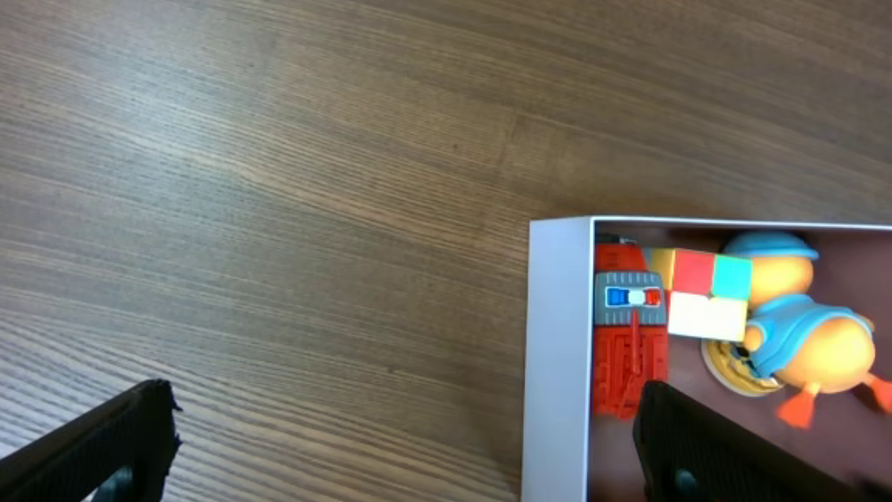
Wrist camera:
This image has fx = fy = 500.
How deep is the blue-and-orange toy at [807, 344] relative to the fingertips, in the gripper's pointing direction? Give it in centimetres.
15.2 centimetres.
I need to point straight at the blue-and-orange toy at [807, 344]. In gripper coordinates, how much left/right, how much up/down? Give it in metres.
Right 0.224 metres, down 0.110 metres.
